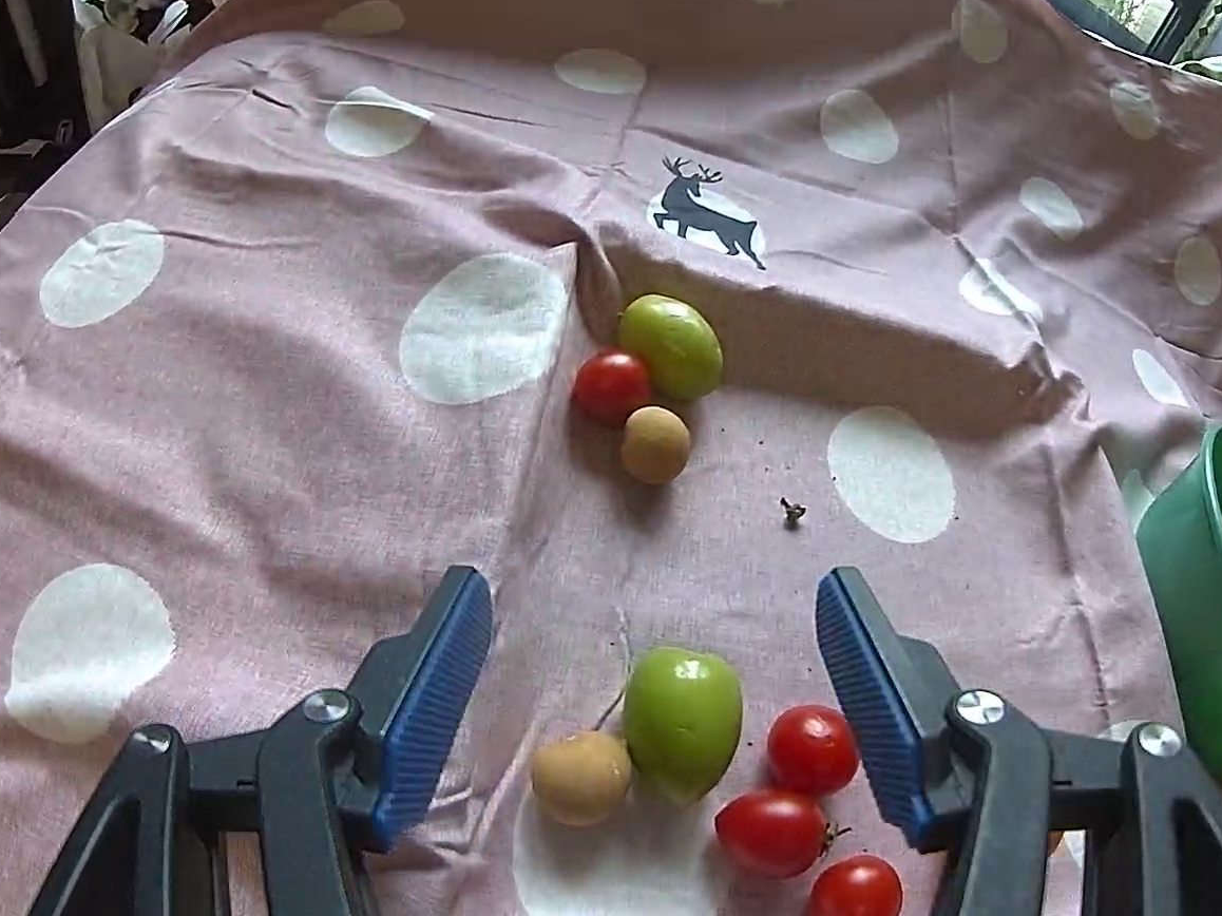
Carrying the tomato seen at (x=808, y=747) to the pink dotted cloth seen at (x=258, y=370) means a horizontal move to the left in the frame.
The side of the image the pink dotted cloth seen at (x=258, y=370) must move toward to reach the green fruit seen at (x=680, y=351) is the right.
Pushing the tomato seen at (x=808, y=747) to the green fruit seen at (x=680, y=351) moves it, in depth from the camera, farther
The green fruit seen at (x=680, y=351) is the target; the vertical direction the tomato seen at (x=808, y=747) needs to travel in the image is up.
